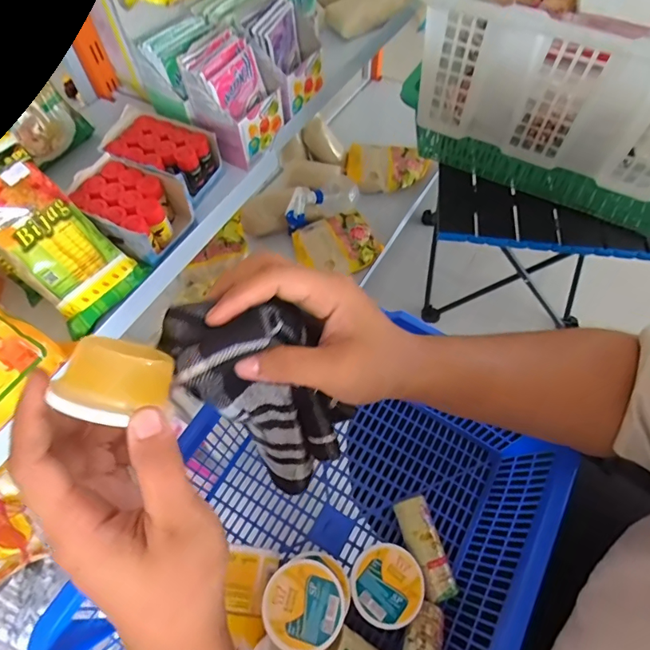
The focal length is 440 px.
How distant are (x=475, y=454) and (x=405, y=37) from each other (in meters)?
1.149

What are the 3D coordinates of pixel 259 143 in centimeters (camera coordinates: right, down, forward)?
(-8.0, -22.0, 53.8)

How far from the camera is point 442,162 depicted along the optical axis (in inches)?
28.89

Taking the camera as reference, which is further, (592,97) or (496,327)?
(496,327)

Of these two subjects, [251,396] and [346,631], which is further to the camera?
[346,631]

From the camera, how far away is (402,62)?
1.257 meters

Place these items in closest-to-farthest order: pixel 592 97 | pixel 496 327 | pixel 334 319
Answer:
pixel 334 319 → pixel 592 97 → pixel 496 327

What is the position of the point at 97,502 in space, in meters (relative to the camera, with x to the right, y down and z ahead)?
(-0.103, 0.081, 0.202)

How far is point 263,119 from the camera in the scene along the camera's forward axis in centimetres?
52.5

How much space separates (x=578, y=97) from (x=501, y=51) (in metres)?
0.095

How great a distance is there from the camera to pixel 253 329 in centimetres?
23.5

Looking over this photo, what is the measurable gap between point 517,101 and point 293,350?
1.464ft

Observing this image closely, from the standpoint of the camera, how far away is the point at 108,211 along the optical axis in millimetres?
443

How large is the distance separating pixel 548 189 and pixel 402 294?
1.323 feet

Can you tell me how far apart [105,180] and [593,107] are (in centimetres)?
51.8

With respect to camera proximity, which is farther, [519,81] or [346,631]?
[519,81]

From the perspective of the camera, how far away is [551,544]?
1.168 ft

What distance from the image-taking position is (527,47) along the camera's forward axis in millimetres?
458

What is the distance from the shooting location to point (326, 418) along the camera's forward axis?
0.275 m

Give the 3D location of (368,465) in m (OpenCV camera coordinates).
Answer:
(0.041, 0.133, 0.419)

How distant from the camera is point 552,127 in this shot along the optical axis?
511 mm

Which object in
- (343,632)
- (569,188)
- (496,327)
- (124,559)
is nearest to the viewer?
(124,559)

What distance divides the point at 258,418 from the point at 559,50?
0.469 metres
